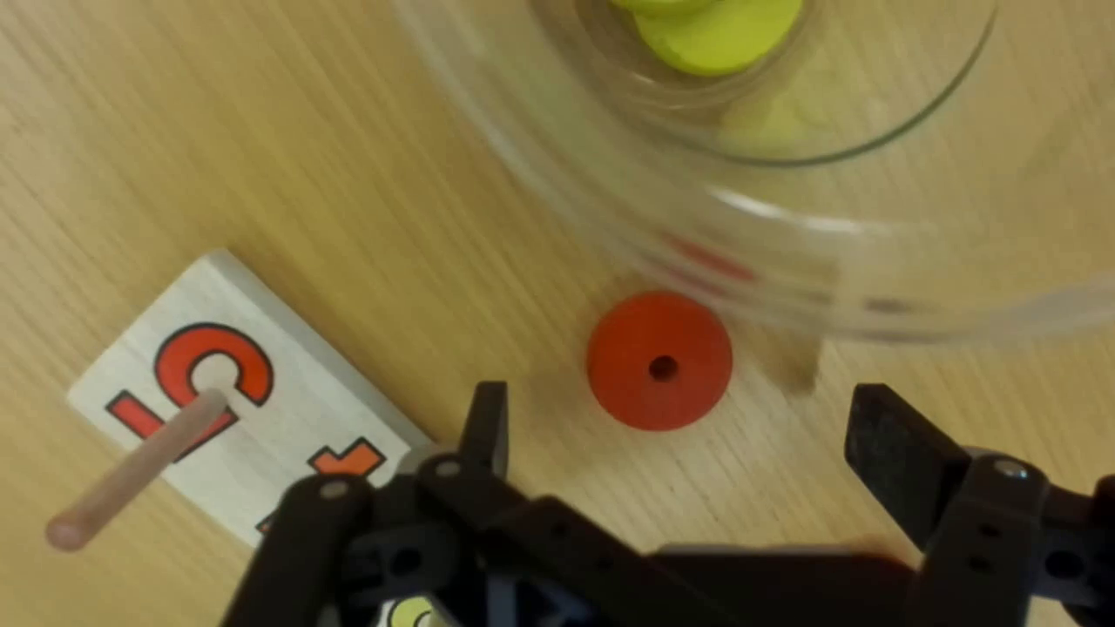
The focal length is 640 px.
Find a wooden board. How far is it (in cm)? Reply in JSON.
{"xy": [219, 336], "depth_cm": 15.3}
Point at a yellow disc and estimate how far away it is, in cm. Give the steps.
Position in the image: (714, 40)
Edge pixels: (652, 49), (793, 25)
Apparent size = √((793 − 652)² + (49 − 25)²) = 143 px
Real size ≈ 3.0 cm
Distance from the camera = focal length × real size / apparent size = 640 × 3.0 / 143 = 13.4 cm
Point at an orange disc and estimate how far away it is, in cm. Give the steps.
Position in the image: (659, 345)
Edge pixels: (587, 361), (732, 361)
Apparent size = 732 − 587 = 145 px
Real size ≈ 3.7 cm
Distance from the camera = focal length × real size / apparent size = 640 × 3.7 / 145 = 16.3 cm
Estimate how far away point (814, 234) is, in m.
0.163
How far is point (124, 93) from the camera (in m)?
0.147
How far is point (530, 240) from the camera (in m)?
0.161
